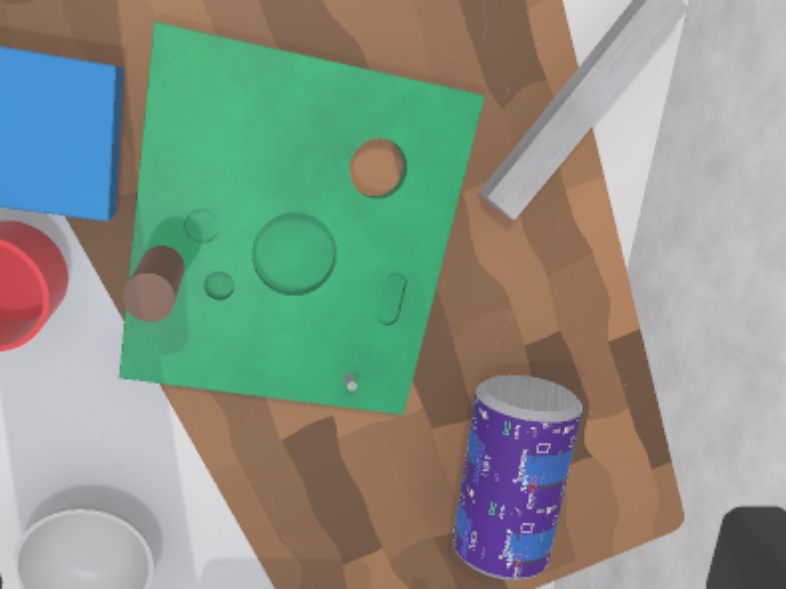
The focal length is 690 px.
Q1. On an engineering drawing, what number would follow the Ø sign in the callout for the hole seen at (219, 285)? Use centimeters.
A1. ~2 cm

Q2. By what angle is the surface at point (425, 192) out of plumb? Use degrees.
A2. ~90°

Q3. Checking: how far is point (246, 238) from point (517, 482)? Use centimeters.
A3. ~22 cm

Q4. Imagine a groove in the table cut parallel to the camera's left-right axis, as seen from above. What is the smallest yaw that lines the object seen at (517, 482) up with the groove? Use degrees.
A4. ~84°

